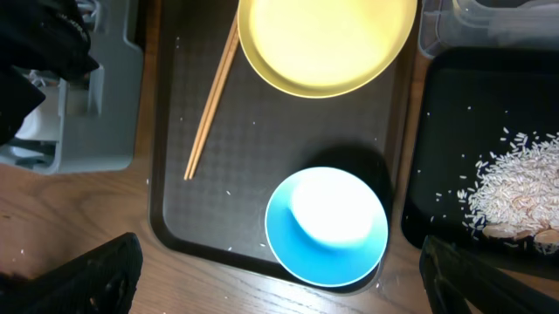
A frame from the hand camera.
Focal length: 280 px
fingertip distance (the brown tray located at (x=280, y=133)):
24.7 cm
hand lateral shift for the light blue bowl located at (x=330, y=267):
right: 5.6 cm
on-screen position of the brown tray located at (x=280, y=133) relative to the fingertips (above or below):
above
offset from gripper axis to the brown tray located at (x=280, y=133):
right: 0.3 cm, down: 4.4 cm
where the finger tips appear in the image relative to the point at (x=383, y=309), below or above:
above
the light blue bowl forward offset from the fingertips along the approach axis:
15.3 cm
